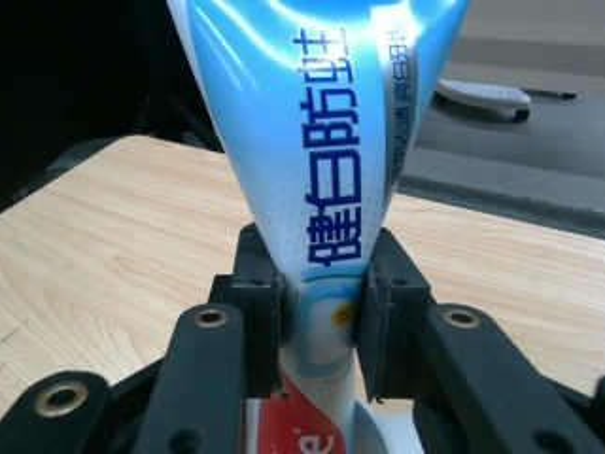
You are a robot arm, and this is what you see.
Compute the norm of the vector from the spot at [316, 40] to the spot at [371, 271]. Report lengths in centimeters.
About 4.4 centimeters.
camera distance: the spot at [292, 360] less than the spot at [129, 180]? True or false?
True.
In this picture, how far from the camera is the blue-and-white plastic toothpaste tube at [322, 142] (centimeters)?
About 7.2 centimeters.
Depth check: which is nearer the camera, the spot at [114, 267] or the spot at [316, 40]?
The spot at [316, 40].
between the spot at [290, 135] and the spot at [596, 152] which is further from camera
The spot at [596, 152].
the depth at the spot at [371, 271] (centimeters)?
About 8.2 centimeters.
Next, the distance between the spot at [596, 152] and the blue-and-white plastic toothpaste tube at [322, 142]. Report lengths in centimeters.
About 189.8 centimeters.
